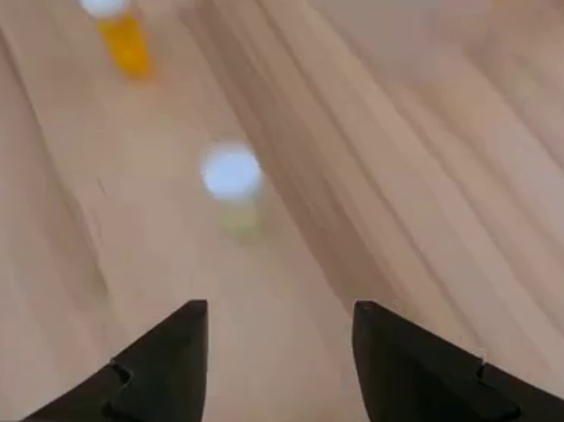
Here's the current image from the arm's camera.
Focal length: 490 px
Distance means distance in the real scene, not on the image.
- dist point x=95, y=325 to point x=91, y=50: 185 mm
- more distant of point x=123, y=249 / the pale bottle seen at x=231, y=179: point x=123, y=249
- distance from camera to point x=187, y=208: 281 mm
